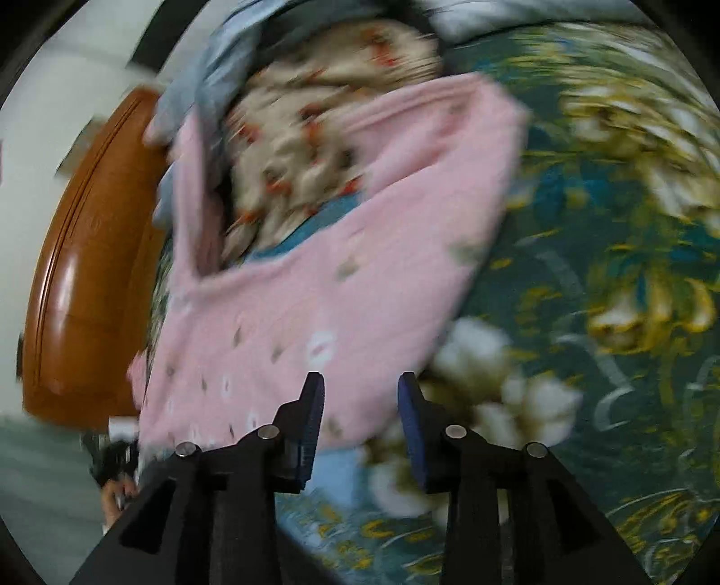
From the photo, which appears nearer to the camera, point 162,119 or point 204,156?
point 204,156

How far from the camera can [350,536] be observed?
14.0 cm

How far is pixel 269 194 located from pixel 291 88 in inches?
4.95

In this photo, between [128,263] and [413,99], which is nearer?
[413,99]

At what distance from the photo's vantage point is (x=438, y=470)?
0.209ft

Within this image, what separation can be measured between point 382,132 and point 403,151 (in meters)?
0.031

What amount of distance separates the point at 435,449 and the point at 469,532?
1.22 inches

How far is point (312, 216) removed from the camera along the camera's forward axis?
250 millimetres

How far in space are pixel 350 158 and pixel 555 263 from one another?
0.599 ft

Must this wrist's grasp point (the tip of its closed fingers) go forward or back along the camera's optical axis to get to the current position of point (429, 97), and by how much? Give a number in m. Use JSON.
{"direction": "forward", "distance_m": 0.028}

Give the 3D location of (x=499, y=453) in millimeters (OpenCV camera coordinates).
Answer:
(40, 42, 64)

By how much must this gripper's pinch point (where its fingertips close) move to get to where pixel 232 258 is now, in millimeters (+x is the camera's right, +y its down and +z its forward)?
(-174, -105, 217)

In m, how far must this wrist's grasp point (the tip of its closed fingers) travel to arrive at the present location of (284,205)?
0.203

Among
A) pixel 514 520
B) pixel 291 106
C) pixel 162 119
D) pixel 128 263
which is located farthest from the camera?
pixel 128 263

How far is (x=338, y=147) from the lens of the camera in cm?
21.1

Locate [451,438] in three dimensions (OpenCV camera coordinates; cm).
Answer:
(2.7, 3.8, 7.1)

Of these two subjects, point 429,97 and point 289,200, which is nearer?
point 429,97

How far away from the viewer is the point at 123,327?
0.765 meters

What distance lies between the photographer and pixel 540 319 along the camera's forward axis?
126mm

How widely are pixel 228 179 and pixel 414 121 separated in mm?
307

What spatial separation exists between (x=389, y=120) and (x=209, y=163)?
11.06 inches

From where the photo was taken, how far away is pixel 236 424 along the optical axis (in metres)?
0.236

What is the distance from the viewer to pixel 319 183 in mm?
232

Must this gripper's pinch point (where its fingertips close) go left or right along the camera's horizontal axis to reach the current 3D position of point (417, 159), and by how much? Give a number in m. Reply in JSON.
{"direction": "right", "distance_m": 0.040}

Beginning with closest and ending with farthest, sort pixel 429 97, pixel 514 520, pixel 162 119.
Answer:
pixel 514 520 < pixel 429 97 < pixel 162 119

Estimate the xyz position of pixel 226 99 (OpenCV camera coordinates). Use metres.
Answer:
(-0.163, -0.257, 0.236)

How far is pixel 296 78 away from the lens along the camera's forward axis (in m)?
0.208
